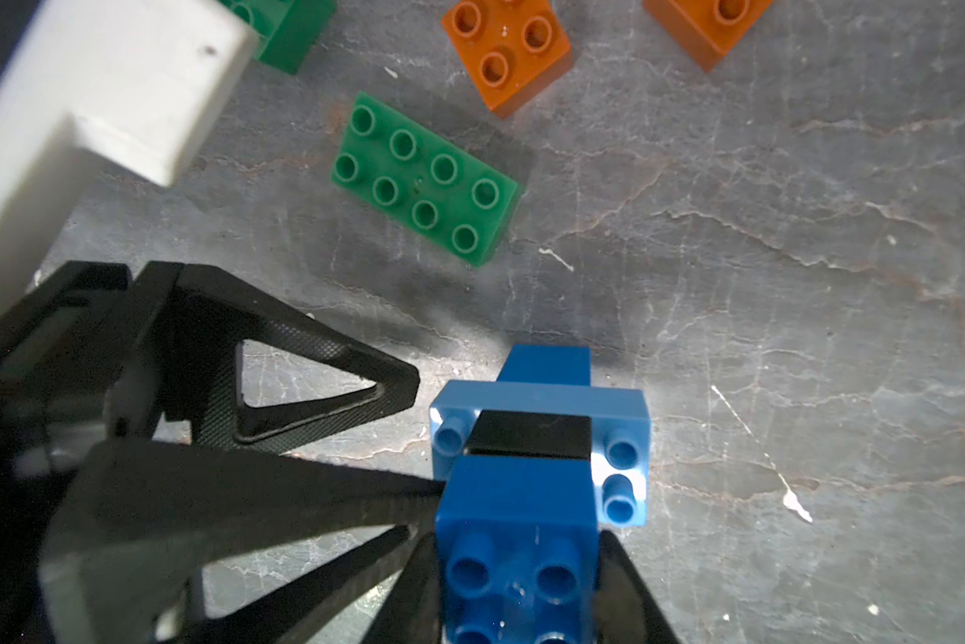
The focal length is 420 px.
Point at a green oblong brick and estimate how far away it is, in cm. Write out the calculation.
Pixel: (426, 189)
Endpoints: (344, 134), (503, 229)
Span in the image = √((503 − 344)² + (229 − 134)²) = 185 px
Physical span ≈ 6.5 cm
Distance from the camera = focal length × physical span ÷ span in the image = 420 × 6.5 ÷ 185 = 14.8 cm
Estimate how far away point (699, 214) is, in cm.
15.5
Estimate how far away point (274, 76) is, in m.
0.170
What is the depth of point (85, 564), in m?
0.059
